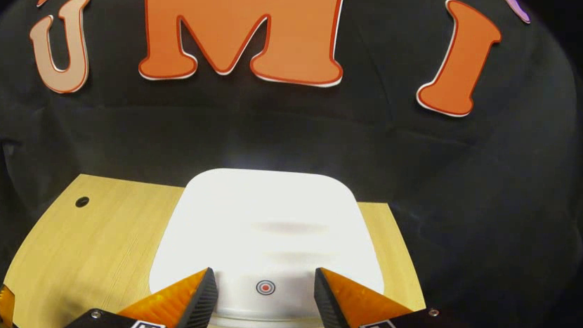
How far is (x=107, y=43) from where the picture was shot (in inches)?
9.85

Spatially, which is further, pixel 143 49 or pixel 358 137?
pixel 358 137

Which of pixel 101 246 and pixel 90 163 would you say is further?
pixel 90 163

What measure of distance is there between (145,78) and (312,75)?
0.30 metres

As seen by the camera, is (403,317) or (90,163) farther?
(90,163)

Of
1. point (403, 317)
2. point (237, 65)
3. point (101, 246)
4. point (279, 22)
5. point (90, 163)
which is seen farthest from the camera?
point (90, 163)

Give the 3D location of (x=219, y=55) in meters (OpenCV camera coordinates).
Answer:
(-0.107, -0.199, 0.306)

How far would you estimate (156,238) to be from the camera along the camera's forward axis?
455mm

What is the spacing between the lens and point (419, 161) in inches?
19.15

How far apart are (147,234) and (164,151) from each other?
0.25 meters

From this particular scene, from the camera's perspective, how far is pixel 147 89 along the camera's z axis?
0.35 m

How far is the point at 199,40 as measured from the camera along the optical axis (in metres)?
0.28

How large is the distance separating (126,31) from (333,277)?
0.48 m

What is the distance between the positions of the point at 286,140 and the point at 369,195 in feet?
1.01

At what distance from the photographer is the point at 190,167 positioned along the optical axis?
20.57 inches

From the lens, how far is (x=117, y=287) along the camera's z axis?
0.31m

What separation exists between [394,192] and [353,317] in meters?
0.56

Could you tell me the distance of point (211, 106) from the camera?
38.7 cm

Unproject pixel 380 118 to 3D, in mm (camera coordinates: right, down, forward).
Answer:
(173, -101, 403)

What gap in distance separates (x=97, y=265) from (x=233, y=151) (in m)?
0.48

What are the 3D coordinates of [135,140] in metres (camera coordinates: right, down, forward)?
(-0.378, -0.072, 0.451)

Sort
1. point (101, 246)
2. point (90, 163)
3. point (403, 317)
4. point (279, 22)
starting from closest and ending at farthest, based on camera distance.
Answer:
point (403, 317), point (279, 22), point (101, 246), point (90, 163)

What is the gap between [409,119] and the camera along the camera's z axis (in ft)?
1.31
